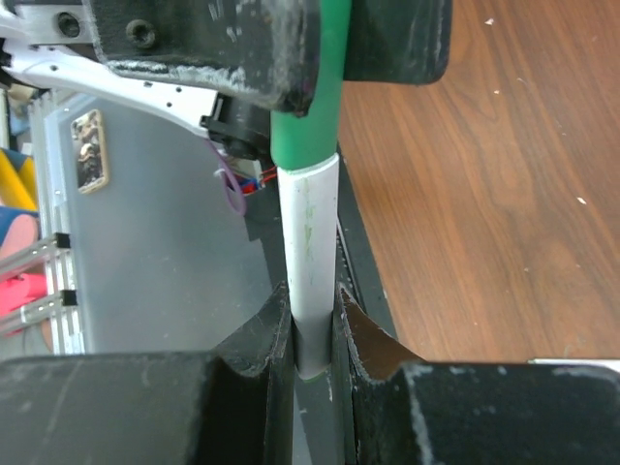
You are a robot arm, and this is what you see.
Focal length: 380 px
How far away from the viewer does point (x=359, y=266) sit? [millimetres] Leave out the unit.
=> 479
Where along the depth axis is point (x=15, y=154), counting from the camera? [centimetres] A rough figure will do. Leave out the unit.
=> 194
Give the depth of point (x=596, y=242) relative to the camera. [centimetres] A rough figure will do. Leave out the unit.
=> 38
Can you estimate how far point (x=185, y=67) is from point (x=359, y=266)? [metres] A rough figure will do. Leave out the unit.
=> 0.42
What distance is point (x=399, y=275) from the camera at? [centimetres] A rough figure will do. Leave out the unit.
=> 46
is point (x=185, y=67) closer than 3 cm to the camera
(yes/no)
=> no
